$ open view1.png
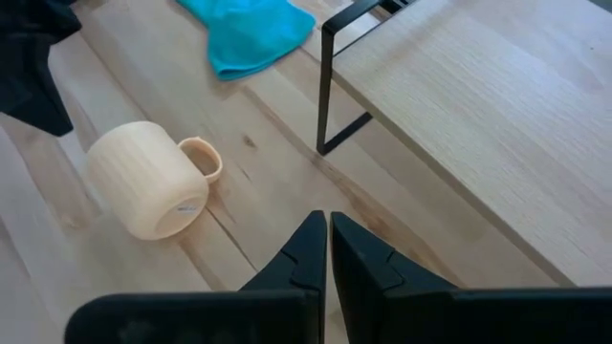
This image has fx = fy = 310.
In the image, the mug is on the left.
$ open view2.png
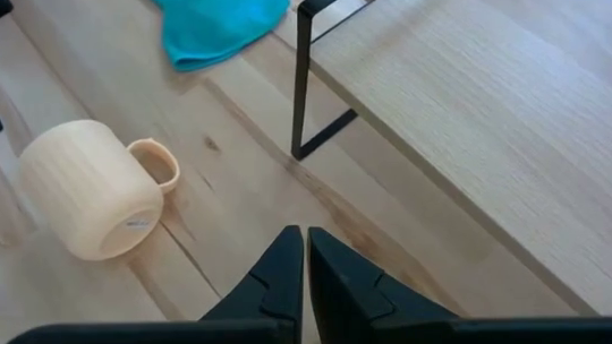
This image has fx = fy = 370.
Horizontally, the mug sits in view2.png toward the left.
